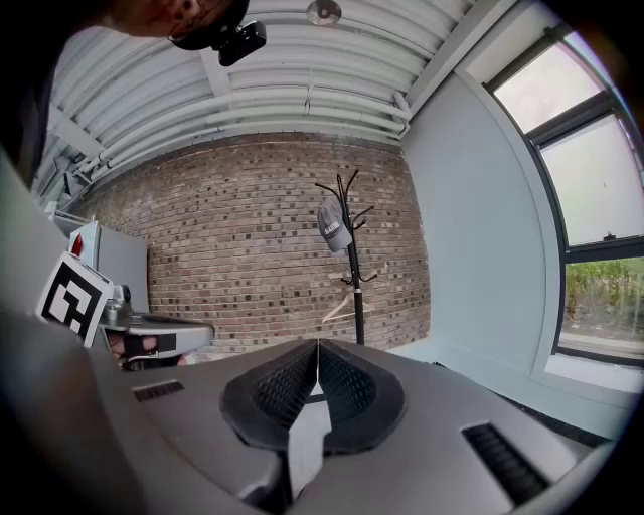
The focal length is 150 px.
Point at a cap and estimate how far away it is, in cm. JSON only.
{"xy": [334, 231], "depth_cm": 74.8}
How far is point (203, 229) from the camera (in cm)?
109.0
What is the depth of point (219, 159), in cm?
114.9
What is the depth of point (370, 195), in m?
1.38
